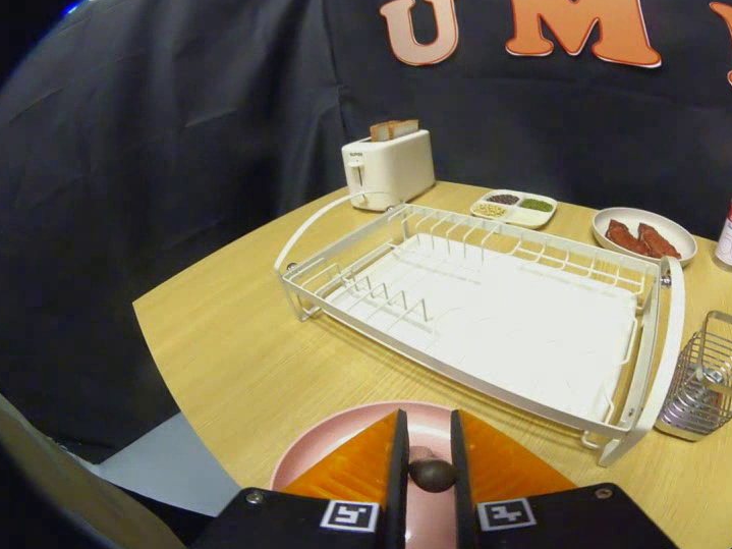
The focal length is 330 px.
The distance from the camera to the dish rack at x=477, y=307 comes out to thirty-six centimetres.
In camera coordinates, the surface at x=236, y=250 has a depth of sixty-five centimetres.
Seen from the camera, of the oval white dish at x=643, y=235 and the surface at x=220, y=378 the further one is the oval white dish at x=643, y=235.
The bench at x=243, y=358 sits thirty-seven centimetres from the camera.
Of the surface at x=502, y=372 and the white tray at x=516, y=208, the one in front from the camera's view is the surface at x=502, y=372.
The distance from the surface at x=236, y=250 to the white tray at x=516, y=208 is fifty-six centimetres.
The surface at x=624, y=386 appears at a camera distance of twenty-two centimetres.
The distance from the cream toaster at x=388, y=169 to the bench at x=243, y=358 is forty-five centimetres.
